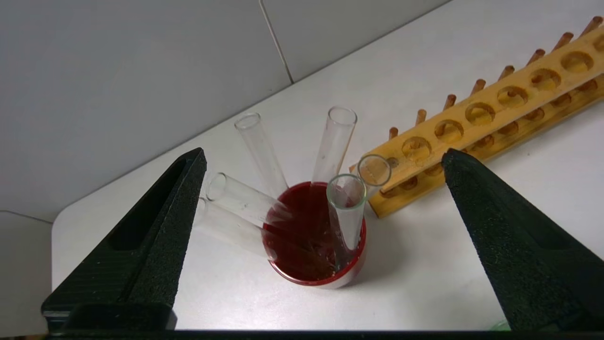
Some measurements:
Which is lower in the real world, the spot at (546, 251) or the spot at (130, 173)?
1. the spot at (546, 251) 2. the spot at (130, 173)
2
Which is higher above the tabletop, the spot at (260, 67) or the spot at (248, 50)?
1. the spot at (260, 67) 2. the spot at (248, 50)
2
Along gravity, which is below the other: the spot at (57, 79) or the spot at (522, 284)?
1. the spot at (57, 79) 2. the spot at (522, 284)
1
